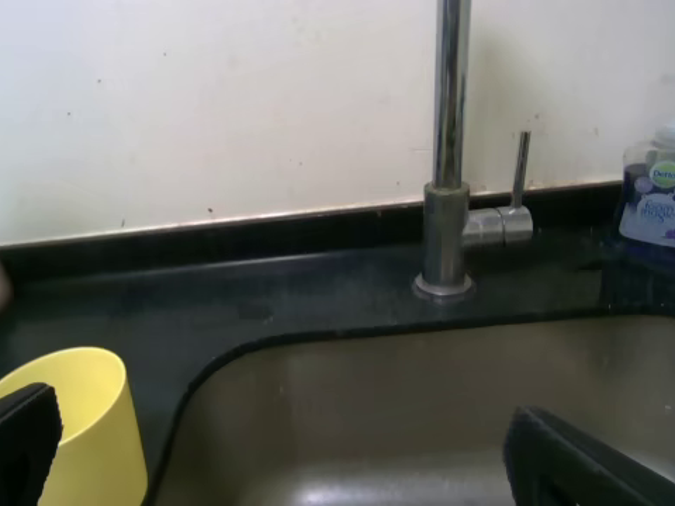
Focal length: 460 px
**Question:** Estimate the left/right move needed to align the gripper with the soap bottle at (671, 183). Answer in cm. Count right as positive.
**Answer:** 31.1

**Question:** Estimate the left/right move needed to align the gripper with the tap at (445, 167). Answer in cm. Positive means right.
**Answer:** 10.9

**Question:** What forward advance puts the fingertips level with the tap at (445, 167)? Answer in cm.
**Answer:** 28.4

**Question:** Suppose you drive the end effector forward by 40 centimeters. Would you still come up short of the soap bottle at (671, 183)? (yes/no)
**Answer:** No

